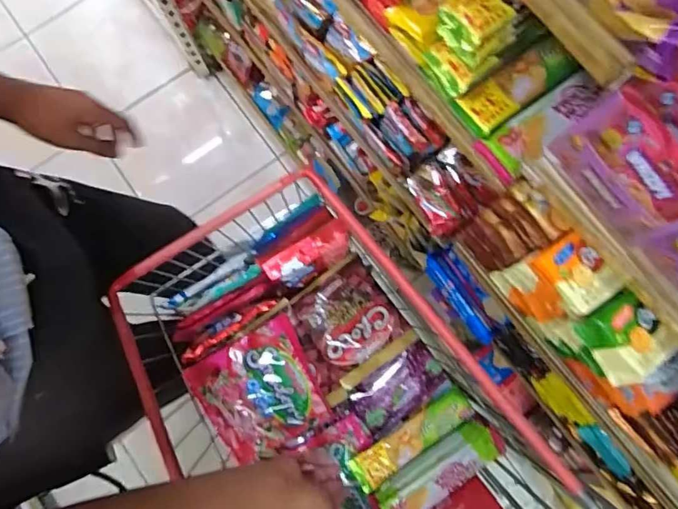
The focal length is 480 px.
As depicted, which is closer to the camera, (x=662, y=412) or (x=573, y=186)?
(x=573, y=186)

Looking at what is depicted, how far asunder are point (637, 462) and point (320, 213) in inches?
22.41

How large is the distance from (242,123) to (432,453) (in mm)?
1182

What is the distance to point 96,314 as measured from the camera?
541 mm

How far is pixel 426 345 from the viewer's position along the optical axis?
0.755 meters

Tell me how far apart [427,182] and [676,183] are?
0.387 metres

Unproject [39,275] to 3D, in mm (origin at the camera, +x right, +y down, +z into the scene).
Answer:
(-272, 19, 448)

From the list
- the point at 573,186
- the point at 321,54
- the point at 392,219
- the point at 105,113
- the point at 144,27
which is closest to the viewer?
the point at 573,186

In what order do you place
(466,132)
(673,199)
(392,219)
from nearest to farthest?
(673,199), (466,132), (392,219)

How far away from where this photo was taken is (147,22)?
168.4 cm

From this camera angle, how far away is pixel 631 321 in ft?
1.393

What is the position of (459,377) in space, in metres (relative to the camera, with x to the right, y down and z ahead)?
(0.190, 0.194, 0.746)

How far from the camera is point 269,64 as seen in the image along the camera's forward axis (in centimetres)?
105.5

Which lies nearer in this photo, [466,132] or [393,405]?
[466,132]

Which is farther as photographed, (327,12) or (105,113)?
(327,12)

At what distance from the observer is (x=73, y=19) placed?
1698 millimetres

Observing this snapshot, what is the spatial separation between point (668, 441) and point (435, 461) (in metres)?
0.296

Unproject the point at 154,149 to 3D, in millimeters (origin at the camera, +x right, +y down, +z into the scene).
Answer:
(-600, -341, 1587)

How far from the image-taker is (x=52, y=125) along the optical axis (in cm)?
52.5

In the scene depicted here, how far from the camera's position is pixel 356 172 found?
101.6 cm

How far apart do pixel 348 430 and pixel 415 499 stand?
13.2 centimetres

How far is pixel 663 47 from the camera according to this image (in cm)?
26.1

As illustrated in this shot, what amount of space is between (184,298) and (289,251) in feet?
0.691
